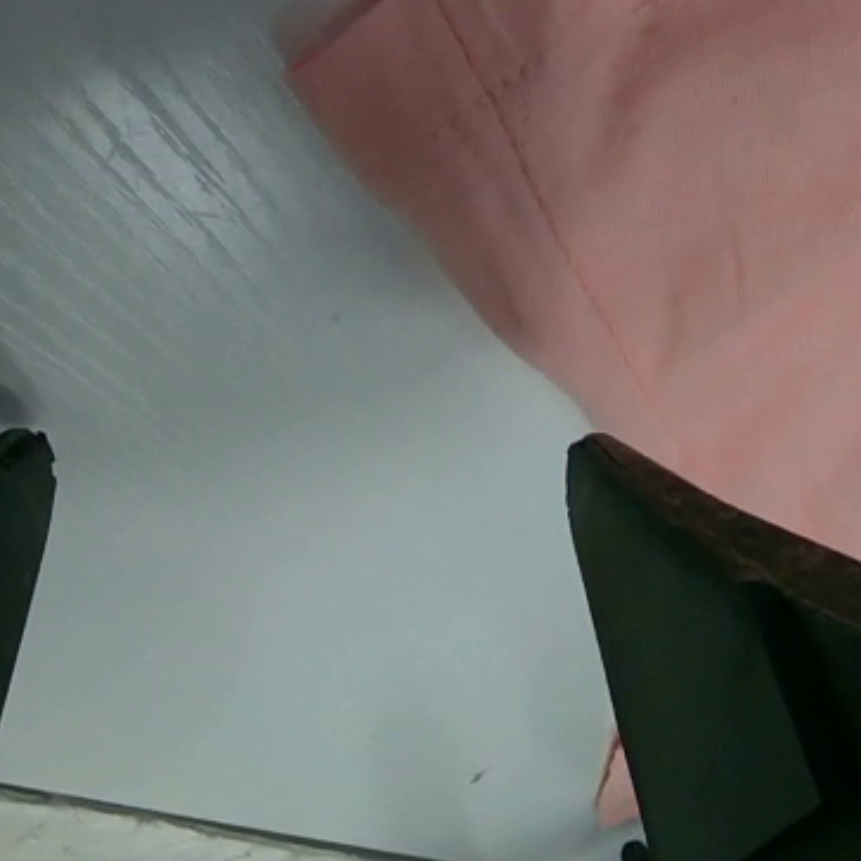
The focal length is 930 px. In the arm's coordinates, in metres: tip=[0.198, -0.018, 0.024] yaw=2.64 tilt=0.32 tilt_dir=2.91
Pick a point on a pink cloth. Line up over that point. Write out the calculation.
Pink cloth: pixel (732, 107)
Spot straight below the gripper: (279, 362)
Error right in the image ≈ 0.066 m
Error up in the image ≈ 0.046 m
Image right, in the arm's axes = (cos(yaw), sin(yaw)) = (cos(2.64), sin(2.64)) = (-0.877, 0.481)
Image up, in the arm's axes = (-sin(yaw), cos(yaw)) = (-0.481, -0.877)
Move = error right × image right + error up × image up = 0.066 × (-0.877, 0.481) + 0.046 × (-0.481, -0.877) = (-0.080, -0.009) m
New position = tip + move = (0.198, -0.018) + (-0.080, -0.009) = (0.118, -0.027) m
Length of the move = √((-0.080)² + (-0.009)²) = 0.081 m
Lined up to begin with (within 0.02 m)? 0.081 ≥ 0.02, so no
